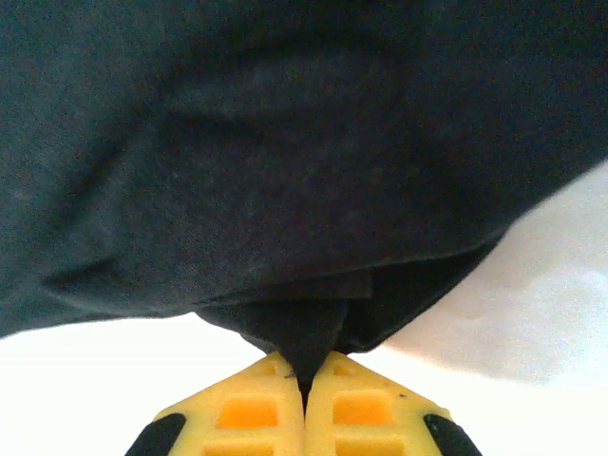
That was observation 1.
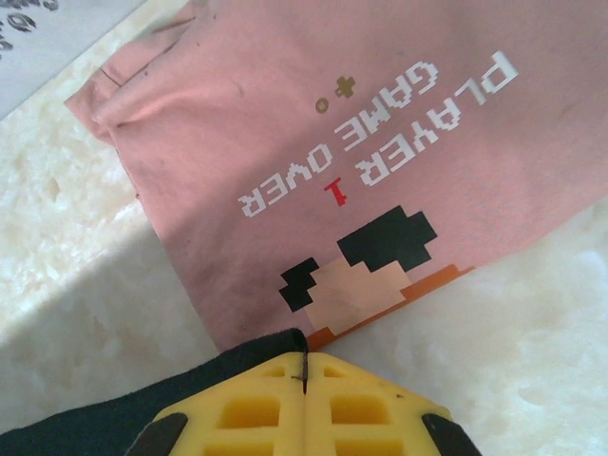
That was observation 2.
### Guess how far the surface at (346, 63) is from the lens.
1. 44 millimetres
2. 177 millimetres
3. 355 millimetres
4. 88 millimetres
2. 177 millimetres

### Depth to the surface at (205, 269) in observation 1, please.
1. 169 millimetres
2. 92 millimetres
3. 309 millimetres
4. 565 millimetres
2. 92 millimetres

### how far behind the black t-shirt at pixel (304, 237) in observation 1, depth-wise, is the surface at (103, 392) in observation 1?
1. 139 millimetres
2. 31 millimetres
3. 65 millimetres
3. 65 millimetres

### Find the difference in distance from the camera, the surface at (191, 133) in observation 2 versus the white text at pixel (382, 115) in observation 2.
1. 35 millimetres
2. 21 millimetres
1. 35 millimetres

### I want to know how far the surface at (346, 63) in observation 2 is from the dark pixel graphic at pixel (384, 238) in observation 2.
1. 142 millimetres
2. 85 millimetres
2. 85 millimetres

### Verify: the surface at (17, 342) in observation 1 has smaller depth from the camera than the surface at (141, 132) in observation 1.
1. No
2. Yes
1. No

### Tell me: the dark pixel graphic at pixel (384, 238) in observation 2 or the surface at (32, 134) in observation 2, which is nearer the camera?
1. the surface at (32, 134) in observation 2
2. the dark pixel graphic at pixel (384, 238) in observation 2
2. the dark pixel graphic at pixel (384, 238) in observation 2

